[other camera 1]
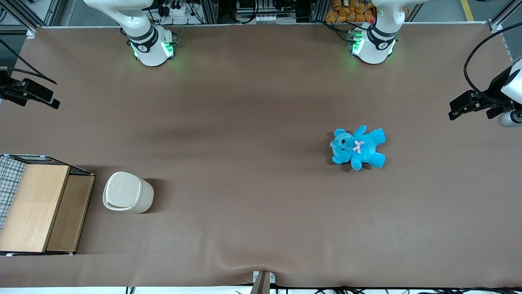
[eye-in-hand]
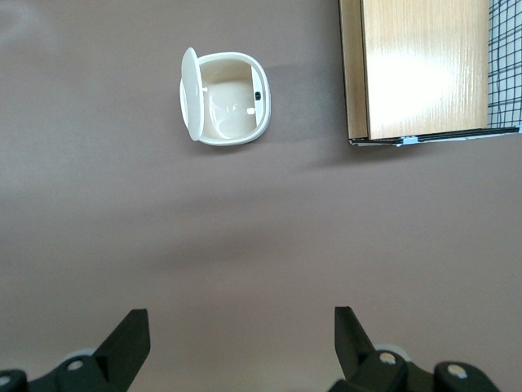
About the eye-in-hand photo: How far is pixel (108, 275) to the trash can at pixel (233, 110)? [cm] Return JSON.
{"answer_cm": 43.7}
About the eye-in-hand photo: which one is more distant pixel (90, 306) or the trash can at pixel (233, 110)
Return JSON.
{"answer": "pixel (90, 306)"}
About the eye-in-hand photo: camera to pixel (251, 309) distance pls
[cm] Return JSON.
{"answer_cm": 66.0}
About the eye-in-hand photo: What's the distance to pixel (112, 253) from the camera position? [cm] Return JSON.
{"answer_cm": 66.0}
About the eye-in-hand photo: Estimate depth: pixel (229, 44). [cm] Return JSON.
{"answer_cm": 57.4}
